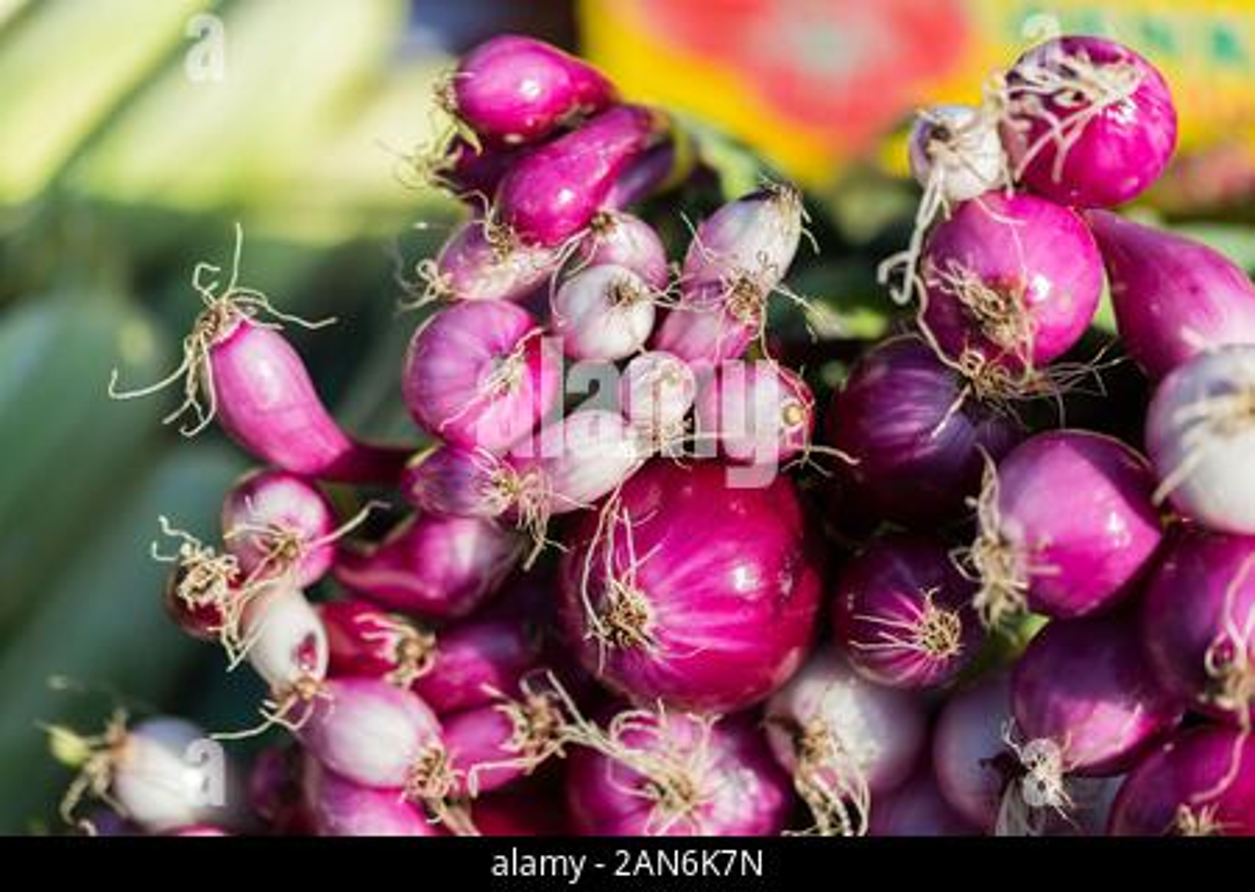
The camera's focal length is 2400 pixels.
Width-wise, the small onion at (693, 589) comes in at 6.0 cm.
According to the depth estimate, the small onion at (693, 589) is 55.7 cm from the camera.
